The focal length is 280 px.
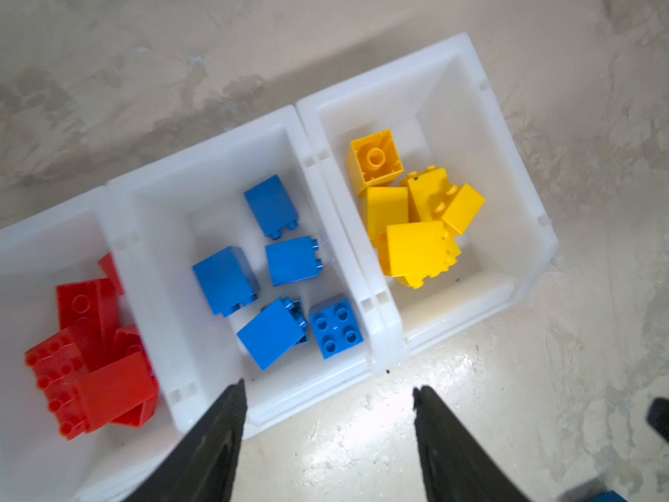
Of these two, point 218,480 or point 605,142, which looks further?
point 605,142

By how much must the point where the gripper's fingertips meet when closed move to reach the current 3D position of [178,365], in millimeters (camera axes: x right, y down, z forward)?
(-86, 12, 63)

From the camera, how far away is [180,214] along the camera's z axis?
0.22m

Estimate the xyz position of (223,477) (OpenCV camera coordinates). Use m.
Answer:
(-0.032, 0.060, 0.081)

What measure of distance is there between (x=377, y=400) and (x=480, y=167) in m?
0.19

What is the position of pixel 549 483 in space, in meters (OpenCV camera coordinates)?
(0.186, 0.187, 0.249)

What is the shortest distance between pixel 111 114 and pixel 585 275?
442 millimetres

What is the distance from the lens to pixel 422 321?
0.695 ft

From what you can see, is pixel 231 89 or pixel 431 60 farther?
pixel 231 89

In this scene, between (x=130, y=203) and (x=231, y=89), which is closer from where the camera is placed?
(x=130, y=203)

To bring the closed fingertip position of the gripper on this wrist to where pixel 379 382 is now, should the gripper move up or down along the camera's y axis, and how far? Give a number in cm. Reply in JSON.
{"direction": "down", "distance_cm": 5.7}

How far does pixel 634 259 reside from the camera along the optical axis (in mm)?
259

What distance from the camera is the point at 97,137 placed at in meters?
0.24

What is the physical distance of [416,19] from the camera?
0.26 m

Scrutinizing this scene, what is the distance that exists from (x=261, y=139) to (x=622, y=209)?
0.33 meters

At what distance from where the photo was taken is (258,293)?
0.780ft

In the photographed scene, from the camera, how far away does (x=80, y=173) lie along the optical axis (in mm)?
236

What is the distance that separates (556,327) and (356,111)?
0.813 ft

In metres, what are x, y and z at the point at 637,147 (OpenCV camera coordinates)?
(0.284, -0.091, 0.263)

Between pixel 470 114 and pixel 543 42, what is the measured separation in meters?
0.16

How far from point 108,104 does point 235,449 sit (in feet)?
0.94

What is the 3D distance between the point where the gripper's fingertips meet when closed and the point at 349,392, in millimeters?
162

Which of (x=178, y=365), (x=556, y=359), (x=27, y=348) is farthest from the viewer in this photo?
(x=556, y=359)

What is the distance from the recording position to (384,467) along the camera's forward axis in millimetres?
243

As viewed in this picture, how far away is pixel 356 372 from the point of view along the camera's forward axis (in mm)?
203

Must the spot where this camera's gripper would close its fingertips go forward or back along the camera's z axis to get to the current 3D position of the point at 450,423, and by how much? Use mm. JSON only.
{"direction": "back", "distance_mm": 21}

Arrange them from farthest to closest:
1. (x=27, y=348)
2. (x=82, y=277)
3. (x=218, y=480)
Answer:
(x=82, y=277)
(x=27, y=348)
(x=218, y=480)
